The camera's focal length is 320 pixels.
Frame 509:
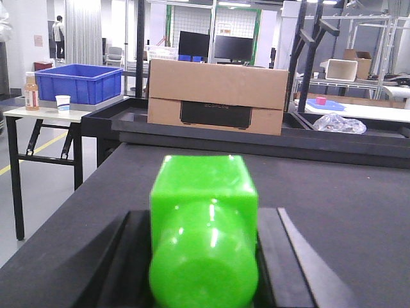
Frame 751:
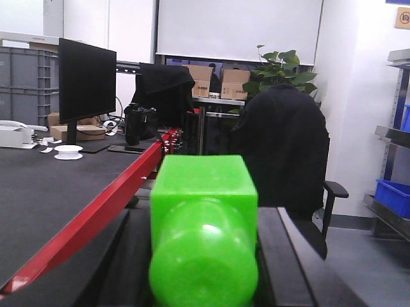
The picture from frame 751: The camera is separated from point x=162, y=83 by two hundred two centimetres.
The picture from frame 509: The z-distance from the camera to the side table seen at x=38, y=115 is one hundred forty-five centimetres.
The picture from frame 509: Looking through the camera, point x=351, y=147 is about one hundred three centimetres away.
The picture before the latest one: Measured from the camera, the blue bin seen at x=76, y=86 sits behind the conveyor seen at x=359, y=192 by sixty-nine centimetres.
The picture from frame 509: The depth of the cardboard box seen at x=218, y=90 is one hundred two centimetres.
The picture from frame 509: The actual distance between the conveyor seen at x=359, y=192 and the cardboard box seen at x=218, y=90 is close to fifty centimetres.
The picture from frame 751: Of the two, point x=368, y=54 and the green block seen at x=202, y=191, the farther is point x=368, y=54.
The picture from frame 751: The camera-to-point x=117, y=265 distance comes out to eight centimetres.
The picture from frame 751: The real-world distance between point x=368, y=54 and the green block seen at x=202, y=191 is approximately two hundred sixty-seven centimetres.
